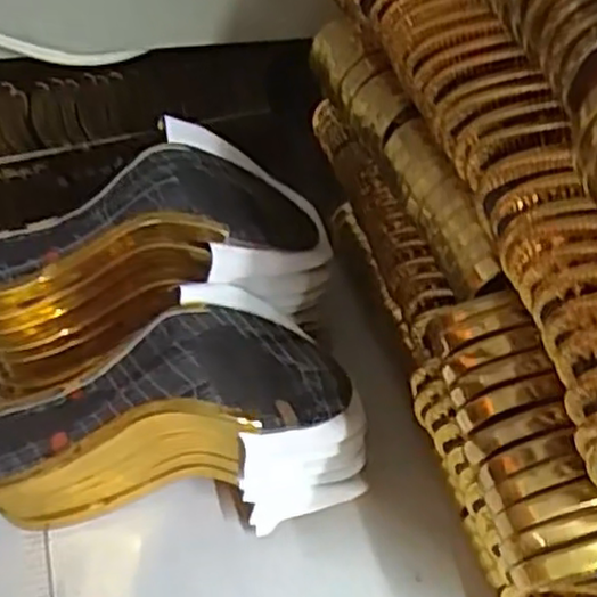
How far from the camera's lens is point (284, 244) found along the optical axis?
1.650ft

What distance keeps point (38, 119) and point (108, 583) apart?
0.428m

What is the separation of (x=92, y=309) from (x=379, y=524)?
8.82 inches

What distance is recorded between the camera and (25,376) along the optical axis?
53.8cm

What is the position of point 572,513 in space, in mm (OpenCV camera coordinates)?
(116, 91, 333)

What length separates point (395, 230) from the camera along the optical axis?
52.4 centimetres

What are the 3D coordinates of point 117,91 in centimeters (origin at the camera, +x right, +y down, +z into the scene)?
(-15.6, -18.0, 73.6)

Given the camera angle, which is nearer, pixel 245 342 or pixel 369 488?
pixel 245 342

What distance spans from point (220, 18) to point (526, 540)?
379mm

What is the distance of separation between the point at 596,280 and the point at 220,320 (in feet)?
0.739

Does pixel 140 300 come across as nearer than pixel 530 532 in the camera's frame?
No

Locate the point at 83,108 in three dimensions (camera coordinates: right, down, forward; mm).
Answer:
(-187, -166, 741)

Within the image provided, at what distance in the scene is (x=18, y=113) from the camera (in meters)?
0.728

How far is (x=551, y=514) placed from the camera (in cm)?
33.7

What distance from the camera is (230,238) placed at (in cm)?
47.8

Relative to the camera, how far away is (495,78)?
395 millimetres

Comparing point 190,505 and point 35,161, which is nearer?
point 190,505

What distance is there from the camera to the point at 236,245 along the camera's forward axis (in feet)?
1.577

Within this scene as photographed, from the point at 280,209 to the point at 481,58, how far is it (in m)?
0.171

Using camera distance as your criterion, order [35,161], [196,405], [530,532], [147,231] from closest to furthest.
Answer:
[530,532] < [196,405] < [147,231] < [35,161]

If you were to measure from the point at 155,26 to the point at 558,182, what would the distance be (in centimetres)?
30.7

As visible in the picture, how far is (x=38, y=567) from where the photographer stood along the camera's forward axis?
1.649 ft

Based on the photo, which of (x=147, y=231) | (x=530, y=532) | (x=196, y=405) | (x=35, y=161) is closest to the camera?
(x=530, y=532)
